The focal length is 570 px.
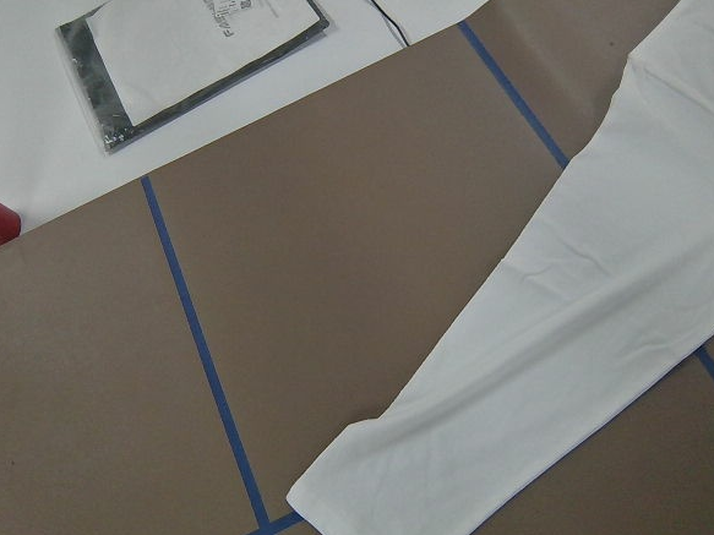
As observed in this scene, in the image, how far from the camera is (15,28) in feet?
3.052

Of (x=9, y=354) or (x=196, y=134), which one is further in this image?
(x=196, y=134)

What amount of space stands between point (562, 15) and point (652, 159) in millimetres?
202

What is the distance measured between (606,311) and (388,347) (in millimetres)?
198

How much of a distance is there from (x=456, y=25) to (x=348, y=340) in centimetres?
38.3

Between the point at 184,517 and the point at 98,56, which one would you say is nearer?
the point at 184,517

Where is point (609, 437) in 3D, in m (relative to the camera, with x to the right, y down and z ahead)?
(0.210, 0.142, 0.471)

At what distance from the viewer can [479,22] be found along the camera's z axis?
643 mm

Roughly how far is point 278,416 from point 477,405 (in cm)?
18.0

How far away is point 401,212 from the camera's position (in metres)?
0.576

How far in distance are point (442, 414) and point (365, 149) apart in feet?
0.937

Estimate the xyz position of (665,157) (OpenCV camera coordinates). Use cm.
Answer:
(30.0, -10.7, 54.8)

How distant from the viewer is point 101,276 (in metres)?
0.609

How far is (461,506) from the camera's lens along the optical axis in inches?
18.54

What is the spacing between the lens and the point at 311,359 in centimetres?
53.8

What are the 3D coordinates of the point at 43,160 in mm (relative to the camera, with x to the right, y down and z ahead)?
(-449, -153, 823)

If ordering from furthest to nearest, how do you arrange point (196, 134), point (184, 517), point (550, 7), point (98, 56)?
point (98, 56), point (196, 134), point (550, 7), point (184, 517)

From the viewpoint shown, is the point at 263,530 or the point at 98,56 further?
the point at 98,56

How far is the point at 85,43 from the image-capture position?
0.889 m

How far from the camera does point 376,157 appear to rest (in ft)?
1.982

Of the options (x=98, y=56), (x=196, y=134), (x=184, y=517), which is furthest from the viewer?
(x=98, y=56)

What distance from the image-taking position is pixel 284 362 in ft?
1.776

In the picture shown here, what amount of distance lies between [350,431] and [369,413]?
2.3 cm
